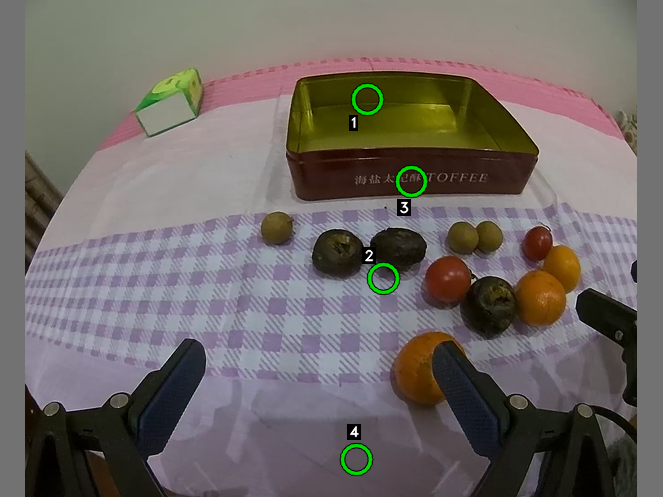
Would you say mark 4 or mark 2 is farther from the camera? mark 2
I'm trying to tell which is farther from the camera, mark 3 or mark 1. Mark 1 is the farther one.
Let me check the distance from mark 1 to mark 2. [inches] Close to 10.1in.
